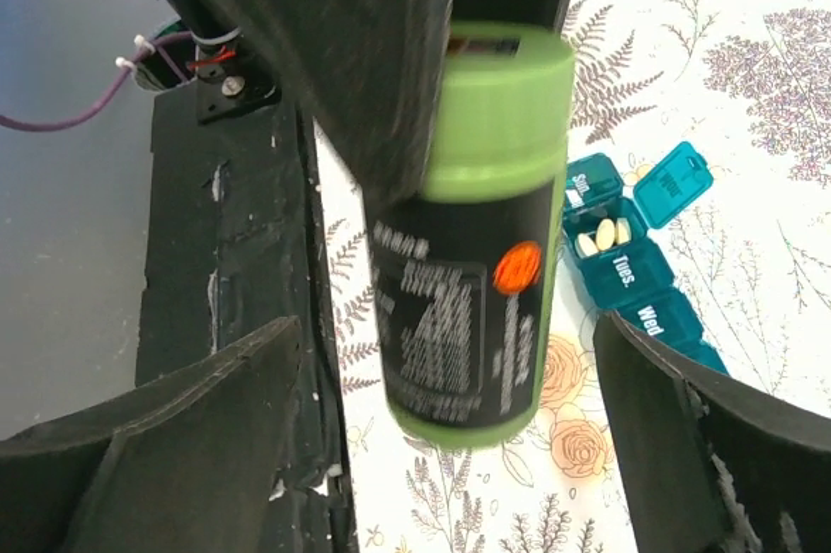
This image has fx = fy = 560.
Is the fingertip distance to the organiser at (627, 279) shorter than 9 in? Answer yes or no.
yes
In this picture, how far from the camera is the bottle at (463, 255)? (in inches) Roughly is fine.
5 in
